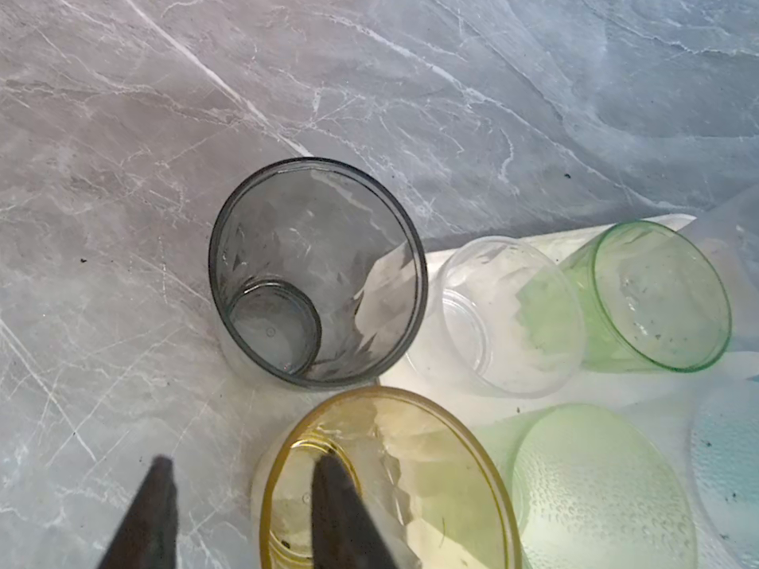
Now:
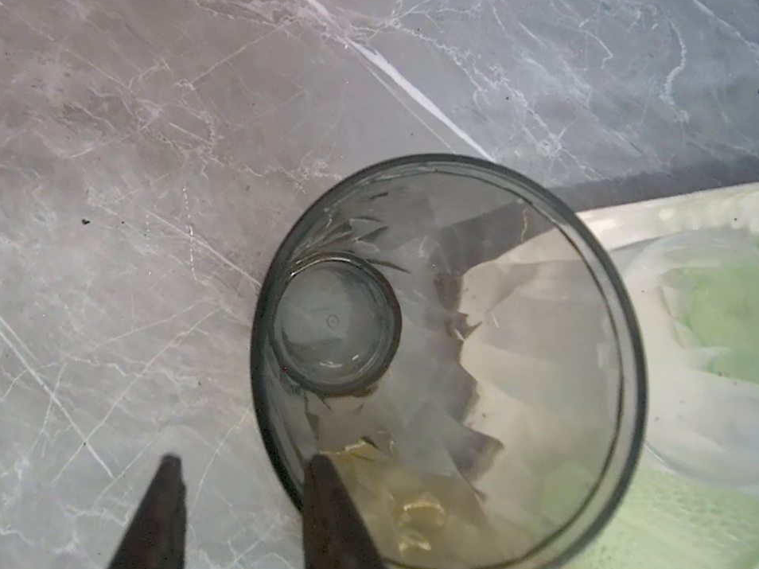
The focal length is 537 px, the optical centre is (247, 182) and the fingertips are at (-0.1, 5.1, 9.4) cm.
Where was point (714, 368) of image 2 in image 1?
[528, 339]
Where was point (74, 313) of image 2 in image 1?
[71, 329]
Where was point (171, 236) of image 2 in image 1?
[149, 271]
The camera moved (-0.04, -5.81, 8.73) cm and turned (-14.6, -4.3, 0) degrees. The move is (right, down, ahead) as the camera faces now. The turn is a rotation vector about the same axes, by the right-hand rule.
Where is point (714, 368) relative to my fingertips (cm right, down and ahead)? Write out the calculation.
Same point in image 1: (528, 339)
Lens distortion: small
With the camera's turn undone = (528, 339) rotated by (14.6, 4.3, 0) degrees = (569, 201)
Shift in y = 201 − 368 = -167 px
Pixels from centre = 201 − 182 = 19 px
Depth = (focal length × move down − pixels from centre × move ahead) ÷ shift = (537 × (-5.81) − 19 × 8.73) ÷ (-167) = (-3119.97 − 165.87) ÷ (-167) = -3285.84 ÷ (-167) = 19.7 cm
Right of the camera ≈ 17.2 cm
Down from the camera ≈ 6.4 cm
Offset = (right, down, depth) − fingertips = (17.2, 6.4, 19.7) − (-0.1, 5.1, 9.4) = (17.3, 1.3, 10.3) cm
Would closing now pinch that exact spot? no
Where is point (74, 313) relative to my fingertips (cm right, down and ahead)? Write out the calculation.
Same point in image 1: (71, 329)
Lens distortion: small
With the camera's turn undone = (71, 329) rotated by (14.6, 4.3, 0) degrees = (120, 187)
Shift in y = 187 − 313 = -126 px
Pixels from centre = 187 − 182 = 5 px
Depth = (focal length × move down − pixels from centre × move ahead) ÷ shift = (537 × (-5.81) − 5 × 8.73) ÷ (-126) = (-3119.97 − 43.65) ÷ (-126) = -3163.62 ÷ (-126) = 25.1 cm
Right of the camera ≈ -8.1 cm
Down from the camera ≈ 5.7 cm
Offset = (right, down, depth) − fingertips = (-8.1, 5.7, 25.1) − (-0.1, 5.1, 9.4) = (-8.0, 0.6, 15.7) cm
Would closing now pinch that exact spot? no
